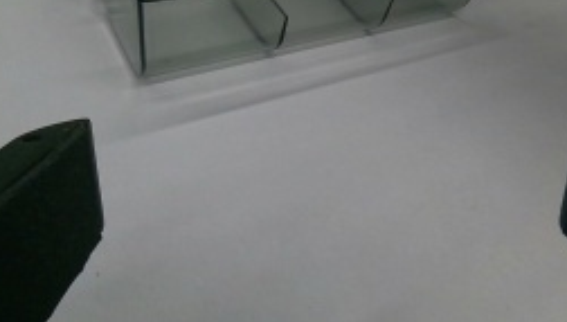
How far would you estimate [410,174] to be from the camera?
195 millimetres

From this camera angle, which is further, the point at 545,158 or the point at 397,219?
the point at 545,158

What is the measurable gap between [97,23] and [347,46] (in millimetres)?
116

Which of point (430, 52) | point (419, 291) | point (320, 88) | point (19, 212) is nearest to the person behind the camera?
point (19, 212)

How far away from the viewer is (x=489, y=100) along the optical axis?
0.23 metres

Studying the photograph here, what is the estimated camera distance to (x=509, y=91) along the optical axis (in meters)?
0.24

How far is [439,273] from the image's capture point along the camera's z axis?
0.558 feet

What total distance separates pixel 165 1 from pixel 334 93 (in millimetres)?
84

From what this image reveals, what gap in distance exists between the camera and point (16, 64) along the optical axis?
19.2 cm

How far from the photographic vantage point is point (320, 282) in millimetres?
160

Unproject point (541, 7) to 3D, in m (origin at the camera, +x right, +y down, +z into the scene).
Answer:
(0.164, -0.098, 0.299)

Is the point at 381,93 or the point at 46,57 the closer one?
the point at 46,57

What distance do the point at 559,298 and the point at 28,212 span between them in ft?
0.57

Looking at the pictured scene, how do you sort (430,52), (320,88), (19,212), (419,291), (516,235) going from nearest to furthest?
(19,212) → (419,291) → (516,235) → (320,88) → (430,52)

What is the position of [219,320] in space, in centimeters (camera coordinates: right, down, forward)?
(-1.9, 4.7, 14.7)

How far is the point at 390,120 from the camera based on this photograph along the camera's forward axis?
21.2cm

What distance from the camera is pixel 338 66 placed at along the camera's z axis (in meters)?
0.23

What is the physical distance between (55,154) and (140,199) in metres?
0.09

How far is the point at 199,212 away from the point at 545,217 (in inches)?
5.41

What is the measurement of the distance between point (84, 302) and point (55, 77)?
0.09 m

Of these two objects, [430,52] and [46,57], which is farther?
[430,52]

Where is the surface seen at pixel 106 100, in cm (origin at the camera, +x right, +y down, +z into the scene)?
(-6.8, -2.4, 18.9)

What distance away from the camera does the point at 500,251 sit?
0.18 metres
